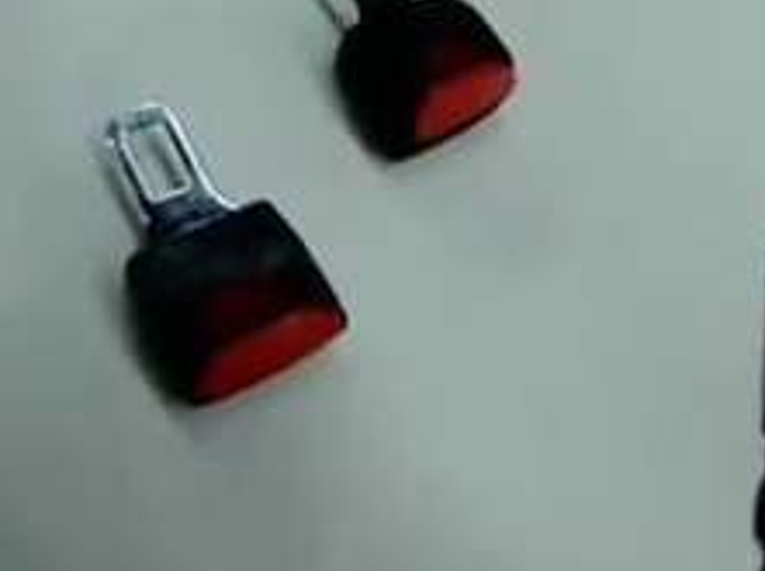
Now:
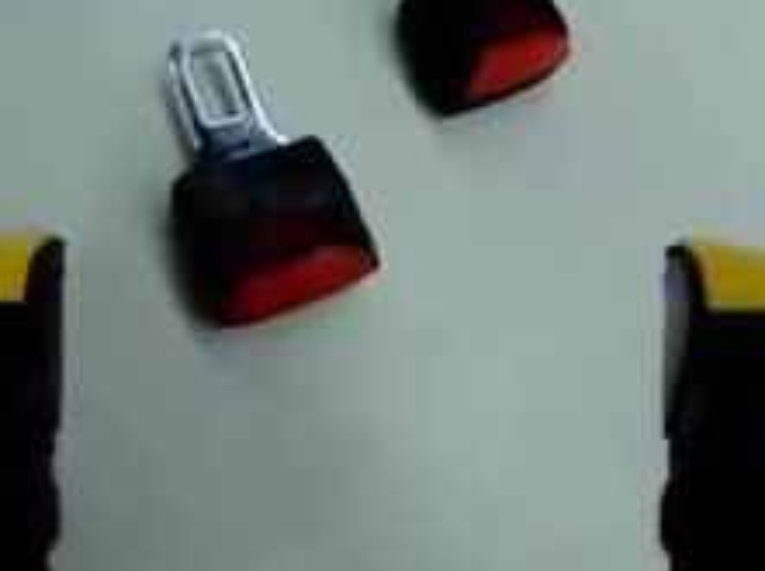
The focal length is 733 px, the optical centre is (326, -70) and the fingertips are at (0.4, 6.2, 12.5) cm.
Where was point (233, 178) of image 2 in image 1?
[187, 251]
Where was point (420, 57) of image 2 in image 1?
[363, 103]
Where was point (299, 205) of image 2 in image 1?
[256, 270]
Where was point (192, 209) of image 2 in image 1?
[148, 285]
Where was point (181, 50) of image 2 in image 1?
[119, 126]
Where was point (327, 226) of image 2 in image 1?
[287, 288]
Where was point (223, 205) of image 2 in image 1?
[179, 279]
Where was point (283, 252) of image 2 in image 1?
[246, 321]
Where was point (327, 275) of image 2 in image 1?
[294, 340]
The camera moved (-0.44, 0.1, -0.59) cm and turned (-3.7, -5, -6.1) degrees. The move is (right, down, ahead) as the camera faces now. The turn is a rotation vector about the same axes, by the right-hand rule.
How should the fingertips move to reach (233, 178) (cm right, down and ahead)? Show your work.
Match in image 1: (187, 251)
Lens distortion: too large to triangulate
Depth by eye ≈ 19.3 cm
Right of the camera ≈ -2.5 cm
Down from the camera ≈ 6.8 cm
Offset = (right, down, depth) - fingertips = (-2.5, 6.8, 19.3) - (0.4, 6.2, 12.5) = (-2.9, 0.6, 6.8) cm
Between the fingers? no
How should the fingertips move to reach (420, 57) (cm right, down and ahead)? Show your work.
Match in image 1: (363, 103)
Lens distortion: small
Without the rotation = (363, 103) rotated by (3.7, 5, 6.1) degrees = (411, 61)
Disparity in x = 411 - 420 = -9 px, too small to triangulate
Depth by eye ≈ 24.4 cm
Right of the camera = (x - centre x) × depth / focal length = (420 - 326) × 24.4 / 733 = 3.1 cm
Down from the camera = (y - centre y) × depth / focal length = (57 - (-70)) × 24.4 / 733 = 4.2 cm
Offset = (right, down, depth) - fingertips = (3.1, 4.2, 24.4) - (0.4, 6.2, 12.5) = (2.7, -2.0, 11.9) cm
Between the fingers? no
